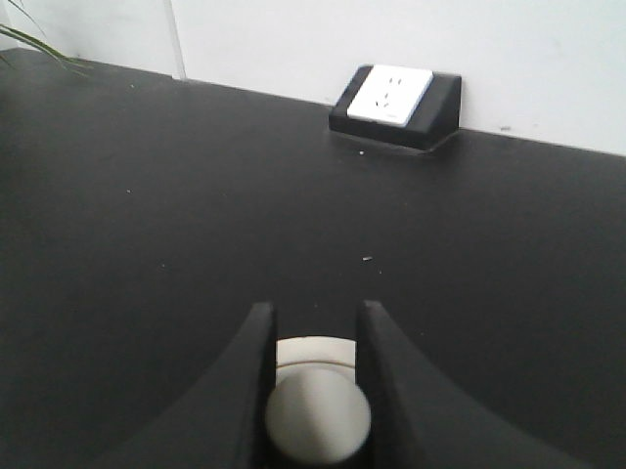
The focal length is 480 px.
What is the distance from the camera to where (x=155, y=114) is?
0.78 m

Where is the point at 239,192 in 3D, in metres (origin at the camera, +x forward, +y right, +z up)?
(0.523, -0.082, 0.028)

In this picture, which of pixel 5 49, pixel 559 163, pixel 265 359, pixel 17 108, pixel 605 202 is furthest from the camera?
pixel 5 49

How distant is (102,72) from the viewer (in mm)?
1048

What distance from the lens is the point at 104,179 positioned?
57.8 cm

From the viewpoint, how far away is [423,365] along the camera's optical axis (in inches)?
3.45

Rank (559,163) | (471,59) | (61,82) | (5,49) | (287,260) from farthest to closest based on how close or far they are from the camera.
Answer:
(5,49), (61,82), (471,59), (559,163), (287,260)

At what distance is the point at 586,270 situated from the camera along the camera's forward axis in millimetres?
371

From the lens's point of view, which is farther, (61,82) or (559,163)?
(61,82)

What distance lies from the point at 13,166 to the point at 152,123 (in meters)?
0.20

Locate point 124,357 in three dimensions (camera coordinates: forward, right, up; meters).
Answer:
(0.328, -0.128, -0.093)

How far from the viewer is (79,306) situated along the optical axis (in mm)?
377

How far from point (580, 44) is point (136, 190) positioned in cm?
49.6

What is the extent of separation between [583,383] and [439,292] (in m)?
0.11

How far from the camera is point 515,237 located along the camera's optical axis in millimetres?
414

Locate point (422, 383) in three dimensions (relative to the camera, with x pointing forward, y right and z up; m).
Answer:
(0.081, 0.018, -0.027)

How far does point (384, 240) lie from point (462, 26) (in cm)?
30.6

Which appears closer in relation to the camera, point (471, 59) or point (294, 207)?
point (294, 207)

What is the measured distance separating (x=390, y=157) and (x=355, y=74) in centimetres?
16.2

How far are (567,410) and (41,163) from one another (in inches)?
25.10

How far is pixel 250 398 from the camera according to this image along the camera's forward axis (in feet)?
0.26

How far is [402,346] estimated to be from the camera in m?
0.10

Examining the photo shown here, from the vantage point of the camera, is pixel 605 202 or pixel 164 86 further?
pixel 164 86
